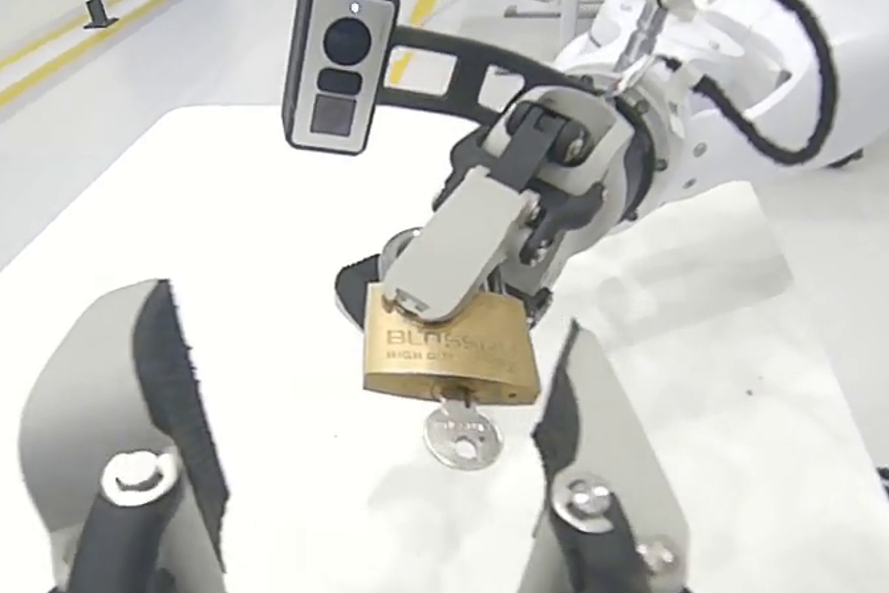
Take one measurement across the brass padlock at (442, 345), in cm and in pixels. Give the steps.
Real size ≈ 4.5 cm
Edges: (364, 341), (534, 351)
Apparent size = √((534 - 364)² + (351 - 341)²) = 170 px
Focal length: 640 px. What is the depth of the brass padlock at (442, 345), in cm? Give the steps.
Depth = focal length × real size / apparent size = 640 × 4.5 / 170 = 16.9 cm
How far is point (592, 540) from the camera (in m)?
0.087
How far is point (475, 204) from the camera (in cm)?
17.5
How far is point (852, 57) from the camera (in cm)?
32.0
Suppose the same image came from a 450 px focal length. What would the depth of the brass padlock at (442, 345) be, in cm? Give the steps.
Depth = focal length × real size / apparent size = 450 × 4.5 / 170 = 11.9 cm
